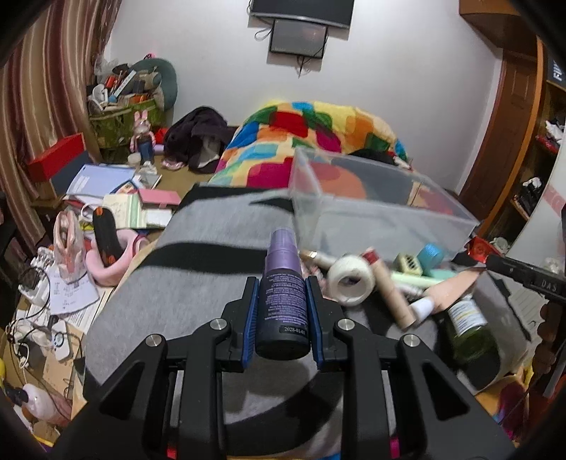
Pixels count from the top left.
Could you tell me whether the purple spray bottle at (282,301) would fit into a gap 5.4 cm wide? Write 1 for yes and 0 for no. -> 1
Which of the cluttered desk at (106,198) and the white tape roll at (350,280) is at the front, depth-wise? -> white tape roll
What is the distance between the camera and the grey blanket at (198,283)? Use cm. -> 17.5
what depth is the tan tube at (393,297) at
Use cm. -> 16.7
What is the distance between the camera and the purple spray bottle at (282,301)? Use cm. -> 9.2
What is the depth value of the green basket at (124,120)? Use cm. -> 109.9
